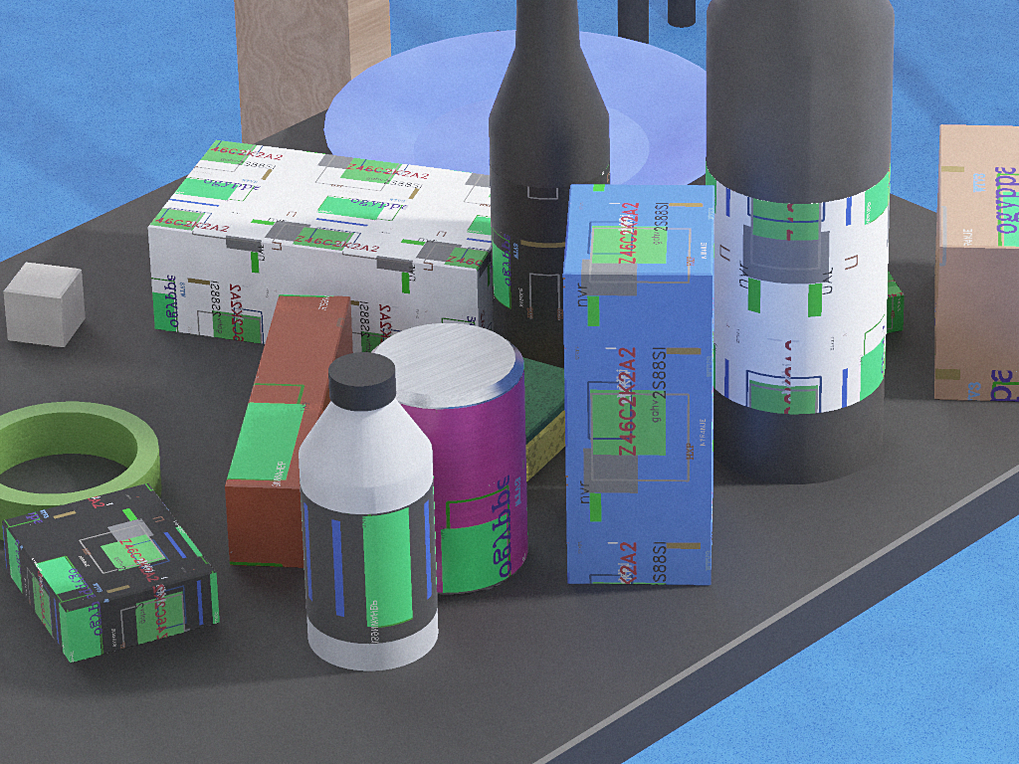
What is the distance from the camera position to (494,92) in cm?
249.7

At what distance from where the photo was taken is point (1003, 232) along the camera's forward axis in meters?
2.17

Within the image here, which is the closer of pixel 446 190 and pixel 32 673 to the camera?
pixel 32 673

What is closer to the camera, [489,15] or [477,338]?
[477,338]

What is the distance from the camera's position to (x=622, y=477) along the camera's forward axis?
2038 mm

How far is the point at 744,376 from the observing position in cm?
212.1

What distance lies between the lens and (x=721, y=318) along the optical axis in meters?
2.12

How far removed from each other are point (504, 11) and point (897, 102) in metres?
0.43

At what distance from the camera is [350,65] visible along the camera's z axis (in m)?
3.69

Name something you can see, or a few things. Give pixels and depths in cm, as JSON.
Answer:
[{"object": "bottle", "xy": [368, 523], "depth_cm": 197.1}]

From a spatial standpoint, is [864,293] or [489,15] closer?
[864,293]

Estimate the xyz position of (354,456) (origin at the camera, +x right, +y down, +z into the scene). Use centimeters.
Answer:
(-6.9, 3.3, 196.1)

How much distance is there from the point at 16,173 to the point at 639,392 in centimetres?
219.9

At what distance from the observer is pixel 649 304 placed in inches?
78.35

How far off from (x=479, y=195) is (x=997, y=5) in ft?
7.26

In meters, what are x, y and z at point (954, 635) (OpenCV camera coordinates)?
(0.348, 0.198, 3.446)

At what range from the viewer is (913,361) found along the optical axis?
7.352 ft

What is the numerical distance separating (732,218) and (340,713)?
12.10 inches
